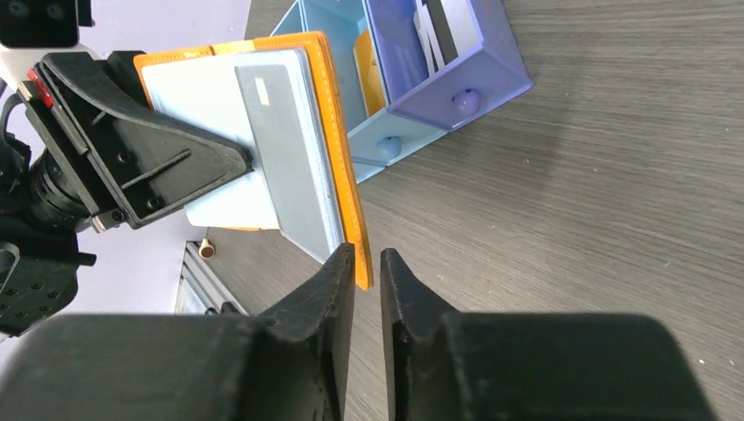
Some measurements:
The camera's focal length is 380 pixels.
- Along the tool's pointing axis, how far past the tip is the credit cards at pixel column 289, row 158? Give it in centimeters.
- ~4.8 cm.
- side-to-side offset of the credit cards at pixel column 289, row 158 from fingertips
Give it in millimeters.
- Left by 36 mm.
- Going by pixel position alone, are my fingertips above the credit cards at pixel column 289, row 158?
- No.
